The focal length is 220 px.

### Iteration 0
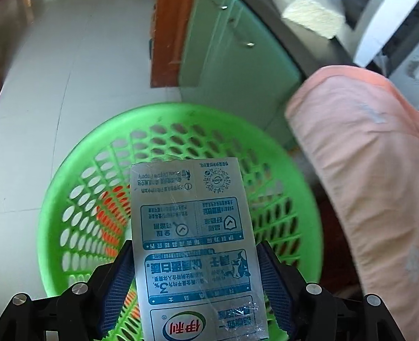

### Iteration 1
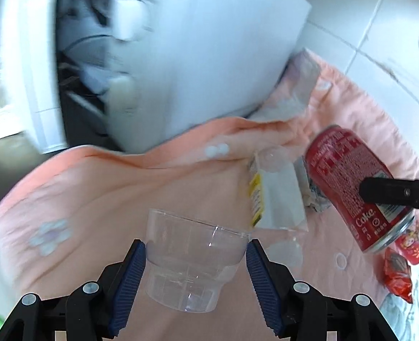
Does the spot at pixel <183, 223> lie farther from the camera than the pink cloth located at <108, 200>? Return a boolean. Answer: false
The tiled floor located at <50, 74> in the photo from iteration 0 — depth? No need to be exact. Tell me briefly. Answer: The depth is 1.16 meters.
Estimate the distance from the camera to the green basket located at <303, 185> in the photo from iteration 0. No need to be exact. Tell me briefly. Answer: Looks like 0.24 meters.
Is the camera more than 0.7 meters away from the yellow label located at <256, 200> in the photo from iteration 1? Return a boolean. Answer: false
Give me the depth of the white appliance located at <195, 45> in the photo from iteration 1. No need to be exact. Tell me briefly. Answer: Maybe 0.18 meters.
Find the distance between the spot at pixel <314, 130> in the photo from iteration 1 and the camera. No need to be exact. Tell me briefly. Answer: About 0.42 meters from the camera.
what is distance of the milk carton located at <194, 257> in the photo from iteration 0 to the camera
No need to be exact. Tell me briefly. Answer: Its depth is about 0.11 meters.
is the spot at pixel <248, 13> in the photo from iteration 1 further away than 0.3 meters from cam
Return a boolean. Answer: false
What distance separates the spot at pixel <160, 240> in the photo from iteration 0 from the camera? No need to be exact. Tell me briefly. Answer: Roughly 0.11 meters.
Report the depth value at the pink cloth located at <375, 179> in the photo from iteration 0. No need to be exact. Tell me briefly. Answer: Roughly 0.20 meters.
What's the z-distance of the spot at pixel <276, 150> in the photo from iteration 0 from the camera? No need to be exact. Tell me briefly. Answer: 0.25 meters.
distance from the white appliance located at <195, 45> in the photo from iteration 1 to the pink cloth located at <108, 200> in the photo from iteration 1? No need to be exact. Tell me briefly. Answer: Looks like 0.18 meters.
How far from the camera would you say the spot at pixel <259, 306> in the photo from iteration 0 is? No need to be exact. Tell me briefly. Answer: Roughly 0.10 meters.
